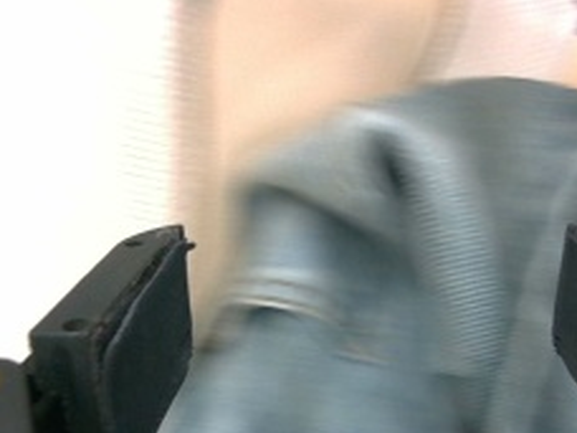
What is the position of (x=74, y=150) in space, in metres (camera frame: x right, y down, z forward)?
(-0.100, -0.031, 0.265)

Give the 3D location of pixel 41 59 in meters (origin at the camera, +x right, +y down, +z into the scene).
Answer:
(-0.126, -0.080, 0.291)

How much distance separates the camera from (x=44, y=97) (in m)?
0.279

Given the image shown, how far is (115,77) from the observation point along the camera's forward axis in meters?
0.291

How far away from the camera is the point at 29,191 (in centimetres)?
25.1

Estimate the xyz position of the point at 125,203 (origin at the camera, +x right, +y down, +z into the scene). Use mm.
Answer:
(-73, -6, 253)

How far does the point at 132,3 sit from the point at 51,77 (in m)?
0.067

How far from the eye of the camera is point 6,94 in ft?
0.910

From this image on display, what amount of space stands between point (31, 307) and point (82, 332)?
0.172 m

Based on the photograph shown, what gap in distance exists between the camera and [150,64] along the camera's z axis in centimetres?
29.8

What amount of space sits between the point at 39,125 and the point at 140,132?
46 mm

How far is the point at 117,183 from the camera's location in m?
0.259

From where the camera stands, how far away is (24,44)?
29.5 cm

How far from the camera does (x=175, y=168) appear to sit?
0.879ft

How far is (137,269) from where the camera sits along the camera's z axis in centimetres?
8.4

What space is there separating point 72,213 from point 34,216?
15 millimetres
